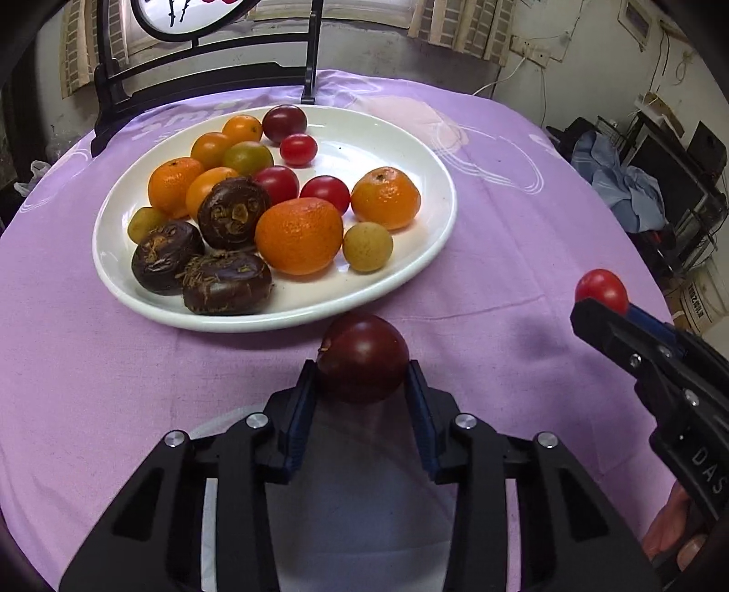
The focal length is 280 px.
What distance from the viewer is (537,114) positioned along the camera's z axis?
0.83m

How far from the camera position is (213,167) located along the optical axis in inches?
6.53

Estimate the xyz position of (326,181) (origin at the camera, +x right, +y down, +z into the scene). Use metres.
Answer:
(-0.020, -0.071, 0.156)

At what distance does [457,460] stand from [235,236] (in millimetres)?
138

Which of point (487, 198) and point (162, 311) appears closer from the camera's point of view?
point (162, 311)

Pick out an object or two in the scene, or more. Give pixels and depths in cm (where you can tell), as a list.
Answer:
- dark purple tomato (363, 358): 10.4 cm
- white oval plate (438, 237): 13.7 cm
- red tomato (602, 290)

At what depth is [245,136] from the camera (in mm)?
198

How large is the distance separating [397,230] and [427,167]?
2.71 inches

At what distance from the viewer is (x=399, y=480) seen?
0.348ft

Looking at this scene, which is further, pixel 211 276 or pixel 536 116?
pixel 536 116

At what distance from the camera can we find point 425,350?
14.3cm

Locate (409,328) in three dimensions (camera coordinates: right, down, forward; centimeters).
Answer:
(2.6, 1.5, 14.9)

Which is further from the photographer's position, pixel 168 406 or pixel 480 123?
pixel 480 123

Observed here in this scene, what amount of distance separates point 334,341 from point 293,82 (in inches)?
14.98

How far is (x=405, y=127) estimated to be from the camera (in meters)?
0.28

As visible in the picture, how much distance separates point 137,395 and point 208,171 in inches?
5.24

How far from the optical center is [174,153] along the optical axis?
0.19 m

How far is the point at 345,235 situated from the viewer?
13.9 centimetres
